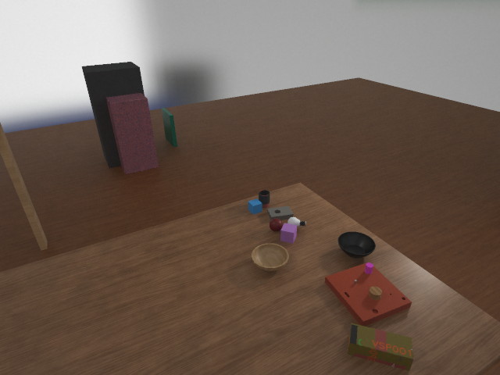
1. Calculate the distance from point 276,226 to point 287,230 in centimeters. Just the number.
4.5
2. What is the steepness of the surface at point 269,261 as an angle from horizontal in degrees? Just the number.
1
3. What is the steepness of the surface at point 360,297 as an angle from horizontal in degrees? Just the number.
0
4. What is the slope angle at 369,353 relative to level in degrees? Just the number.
90
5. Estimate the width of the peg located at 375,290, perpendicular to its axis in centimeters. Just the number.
2.7
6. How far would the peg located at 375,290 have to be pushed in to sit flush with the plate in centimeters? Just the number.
1.6
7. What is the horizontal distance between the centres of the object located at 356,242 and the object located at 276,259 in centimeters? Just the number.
23.6
